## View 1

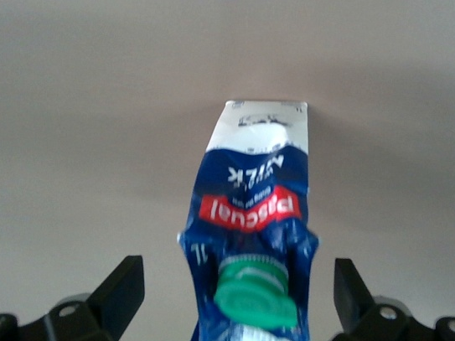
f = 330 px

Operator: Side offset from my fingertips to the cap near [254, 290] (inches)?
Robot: right: 0.3 inches
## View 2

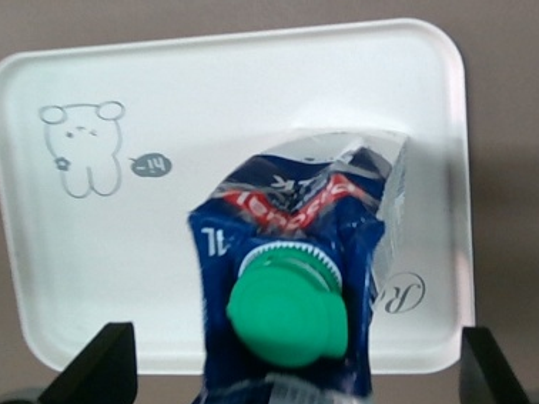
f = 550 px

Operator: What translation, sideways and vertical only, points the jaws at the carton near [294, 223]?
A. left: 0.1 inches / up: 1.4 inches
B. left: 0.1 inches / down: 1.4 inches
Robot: A
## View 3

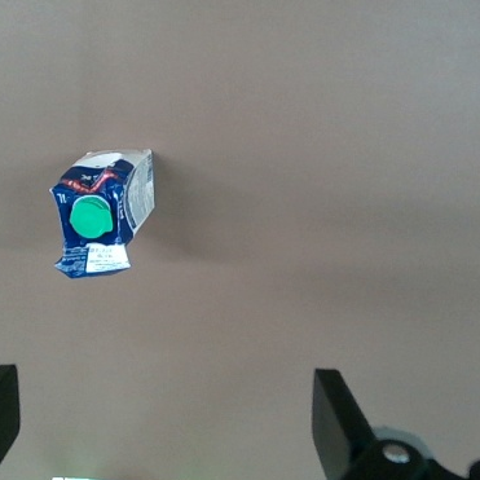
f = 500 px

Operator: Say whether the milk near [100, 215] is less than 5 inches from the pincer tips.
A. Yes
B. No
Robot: B
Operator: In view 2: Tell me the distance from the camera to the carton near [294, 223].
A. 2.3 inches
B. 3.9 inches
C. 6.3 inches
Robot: C
